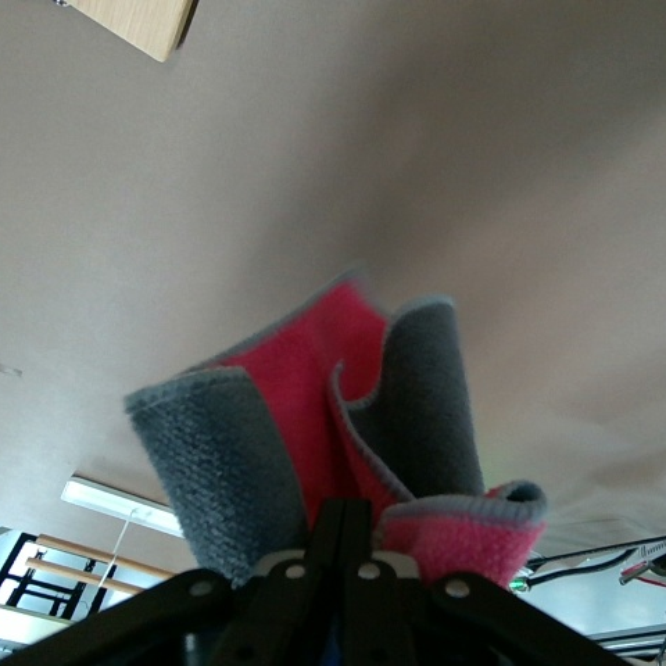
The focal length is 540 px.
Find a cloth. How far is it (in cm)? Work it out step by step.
Pixel: (342, 401)
Endpoints: (190, 541), (468, 408)
Size in the image = √((468 - 190)² + (541 - 408)²) = 308 px
Real size ≈ 10.1 cm
Depth = focal length · real size / size in the image = 540 · 10.1 / 308 = 17.7 cm
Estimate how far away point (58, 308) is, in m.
0.550
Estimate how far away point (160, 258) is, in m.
0.480
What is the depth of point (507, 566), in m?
0.132
